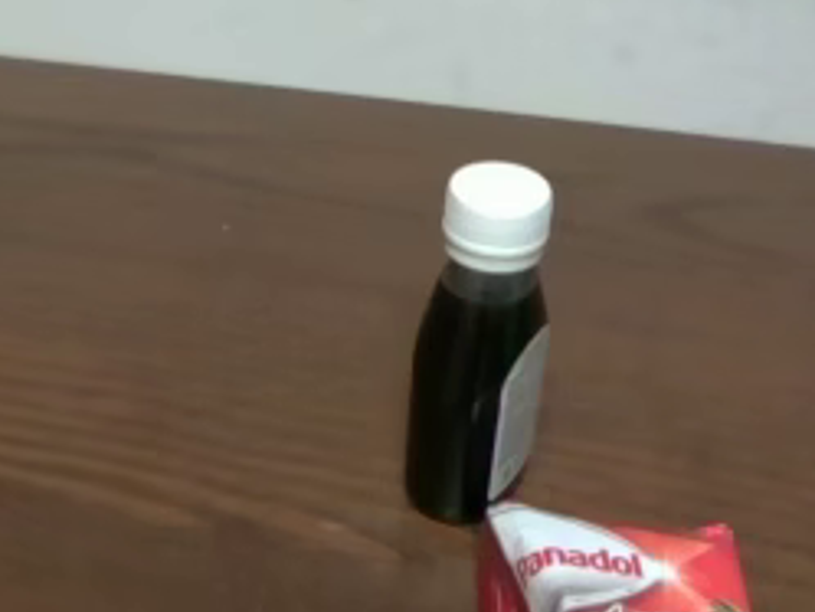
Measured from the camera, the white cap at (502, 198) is 29.4cm away.
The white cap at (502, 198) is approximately 2.8cm in width.
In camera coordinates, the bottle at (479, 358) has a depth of 31.0cm.
